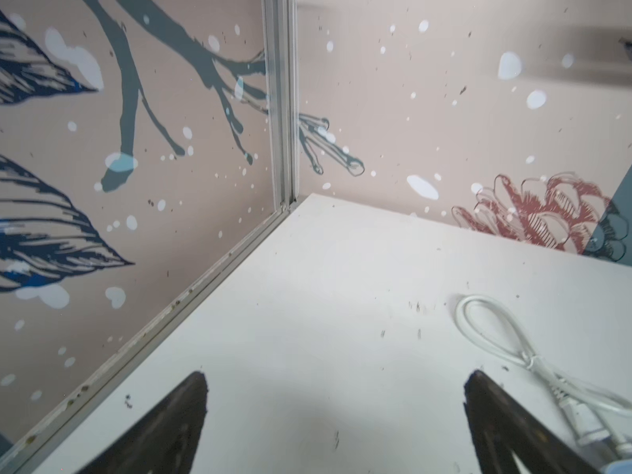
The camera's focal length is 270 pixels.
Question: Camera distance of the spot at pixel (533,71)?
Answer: Maybe 35.3 centimeters.

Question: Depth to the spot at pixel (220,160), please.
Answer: The spot at pixel (220,160) sits about 40.5 centimeters away.

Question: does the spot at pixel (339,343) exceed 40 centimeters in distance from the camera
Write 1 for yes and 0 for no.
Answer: 0

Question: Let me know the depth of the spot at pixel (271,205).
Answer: The spot at pixel (271,205) sits about 57.1 centimeters away.

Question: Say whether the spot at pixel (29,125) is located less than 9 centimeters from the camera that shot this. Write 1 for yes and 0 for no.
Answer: 0

